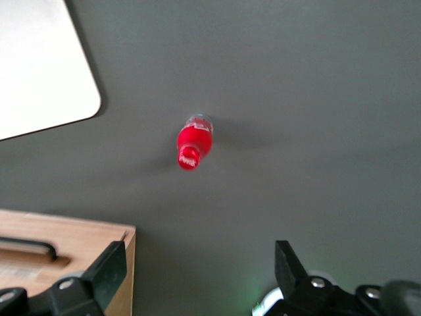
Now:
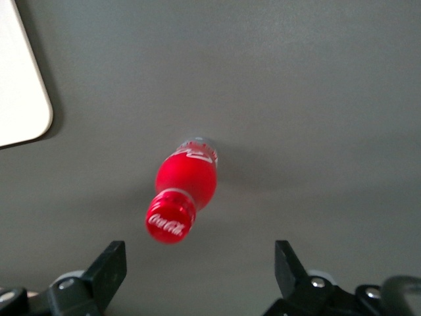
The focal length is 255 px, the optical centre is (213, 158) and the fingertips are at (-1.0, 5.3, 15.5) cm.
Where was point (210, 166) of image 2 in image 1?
[208, 134]
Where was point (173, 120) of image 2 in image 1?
[182, 102]
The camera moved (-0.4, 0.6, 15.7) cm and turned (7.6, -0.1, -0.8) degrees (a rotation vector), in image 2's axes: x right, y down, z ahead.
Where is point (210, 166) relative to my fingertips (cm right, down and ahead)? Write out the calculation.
In image 1: (208, 134)
Lens distortion: small
Without the rotation = (208, 134) rotated by (-7.6, 0.1, 0.8) degrees = (209, 168)
Disparity in y = 168 - 166 = 2 px, too small to triangulate
Depth by eye: about 21.3 cm
Right of the camera = (x - centre x) * depth / focal length = (210 - 213) * 21.3 / 255 = -0.3 cm
Down from the camera = (y - centre y) * depth / focal length = (166 - 158) * 21.3 / 255 = 0.7 cm
Offset = (right, down, depth) - fingertips = (-0.3, 0.7, 21.3) - (-1.0, 5.3, 15.5) = (0.7, -4.6, 5.8) cm
Between the fingers? no
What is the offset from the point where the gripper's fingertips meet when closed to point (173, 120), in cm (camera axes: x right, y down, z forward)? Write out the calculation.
In image 1: (182, 102)
Lens distortion: small
Without the rotation = (182, 102) rotated by (-7.6, 0.1, 0.8) degrees = (184, 136)
Disparity in y = 136 - 120 = 16 px
Pixels from centre = 136 - 158 = -22 px
Depth = (focal length * move down - pixels from centre * move ahead) / disparity = (255 * 0.6 - (-22) * 15.7) / 16 = (153 - (-345.4)) / 16 = 498.4 / 16 = 31.1 cm
Right of the camera = (x - centre x) * depth / focal length = (173 - 213) * 31.1 / 255 = -4.9 cm
Down from the camera = (y - centre y) * depth / focal length = (120 - 158) * 31.1 / 255 = -4.6 cm
Offset = (right, down, depth) - fingertips = (-4.9, -4.6, 31.1) - (-1.0, 5.3, 15.5) = (-3.9, -9.9, 15.6) cm
Between the fingers? no
